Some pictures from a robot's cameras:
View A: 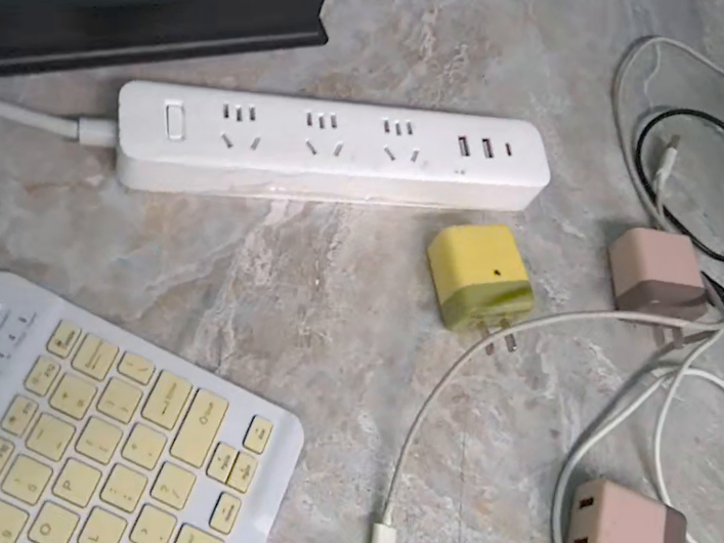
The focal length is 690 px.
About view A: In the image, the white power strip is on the left.
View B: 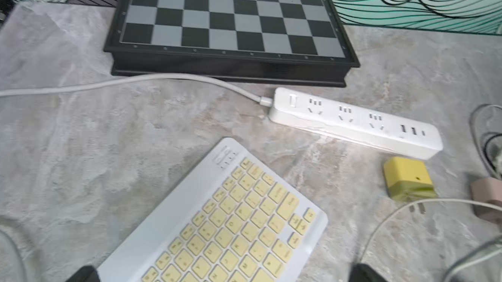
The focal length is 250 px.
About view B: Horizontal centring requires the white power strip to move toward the left.
